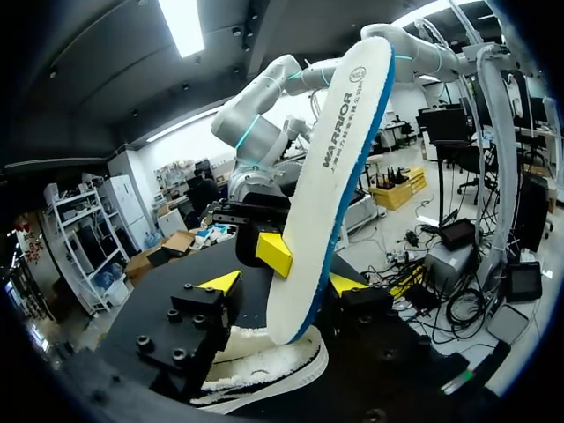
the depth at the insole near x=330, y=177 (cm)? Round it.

10 centimeters

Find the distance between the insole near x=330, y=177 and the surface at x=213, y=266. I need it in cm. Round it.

50 centimeters

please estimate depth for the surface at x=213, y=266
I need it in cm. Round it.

50 centimeters

